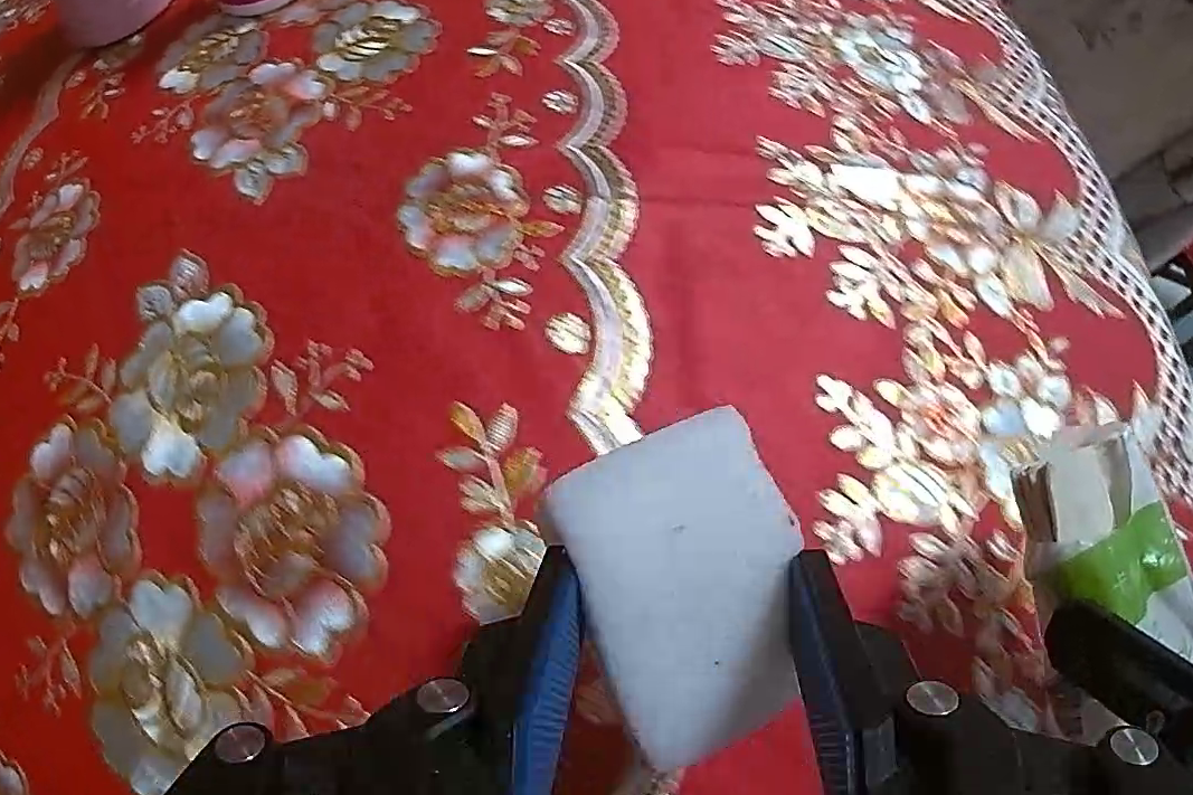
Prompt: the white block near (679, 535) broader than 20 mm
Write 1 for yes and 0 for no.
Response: 1

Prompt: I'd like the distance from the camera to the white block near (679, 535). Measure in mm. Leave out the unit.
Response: 109

